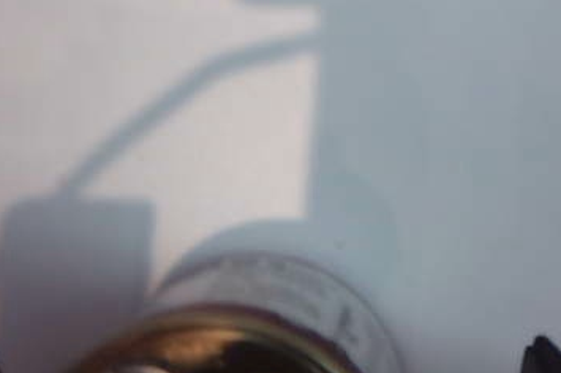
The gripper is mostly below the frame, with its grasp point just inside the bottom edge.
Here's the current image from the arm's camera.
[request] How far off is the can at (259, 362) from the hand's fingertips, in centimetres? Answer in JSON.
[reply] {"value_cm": 0.2}
